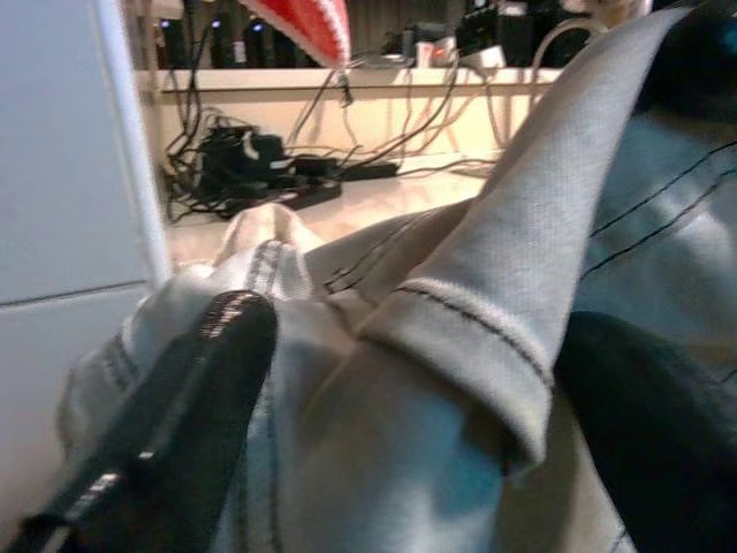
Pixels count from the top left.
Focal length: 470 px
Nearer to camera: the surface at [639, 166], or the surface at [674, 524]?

The surface at [674, 524].

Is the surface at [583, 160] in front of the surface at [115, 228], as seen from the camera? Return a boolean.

True

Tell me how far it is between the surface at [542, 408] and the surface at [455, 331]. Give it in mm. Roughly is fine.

18 millimetres.

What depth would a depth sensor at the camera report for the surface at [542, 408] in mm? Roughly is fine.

73 millimetres.

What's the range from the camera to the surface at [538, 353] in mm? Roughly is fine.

75 millimetres.

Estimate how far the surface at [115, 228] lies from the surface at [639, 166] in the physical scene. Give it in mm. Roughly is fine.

235 millimetres.

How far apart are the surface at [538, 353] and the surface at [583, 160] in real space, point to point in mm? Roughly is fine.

37 millimetres.

